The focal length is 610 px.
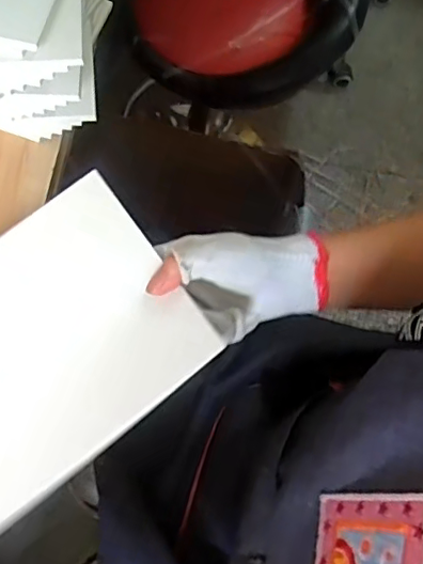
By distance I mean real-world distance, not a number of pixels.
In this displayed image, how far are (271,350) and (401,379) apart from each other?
0.239 meters

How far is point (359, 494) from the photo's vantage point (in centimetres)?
31.7

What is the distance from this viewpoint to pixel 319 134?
1623 millimetres

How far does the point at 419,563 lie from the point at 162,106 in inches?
60.18

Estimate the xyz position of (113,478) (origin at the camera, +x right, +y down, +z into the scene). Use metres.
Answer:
(-0.083, 0.160, 0.522)

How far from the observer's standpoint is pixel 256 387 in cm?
55.5

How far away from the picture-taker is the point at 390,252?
464mm

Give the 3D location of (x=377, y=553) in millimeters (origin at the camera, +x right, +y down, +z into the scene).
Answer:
(72, 117, 292)

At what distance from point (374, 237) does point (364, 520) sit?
0.718 feet

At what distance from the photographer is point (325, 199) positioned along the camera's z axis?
1.525 meters

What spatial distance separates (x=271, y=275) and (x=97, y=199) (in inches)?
5.83

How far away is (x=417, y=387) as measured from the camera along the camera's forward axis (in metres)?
0.306

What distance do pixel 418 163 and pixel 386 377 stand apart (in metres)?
1.619

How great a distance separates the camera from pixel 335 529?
0.326 metres

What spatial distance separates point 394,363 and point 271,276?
0.430ft

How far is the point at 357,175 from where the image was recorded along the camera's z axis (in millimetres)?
1596

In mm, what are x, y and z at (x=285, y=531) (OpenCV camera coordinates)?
(40, 138, 367)

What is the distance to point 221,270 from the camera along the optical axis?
0.435 metres
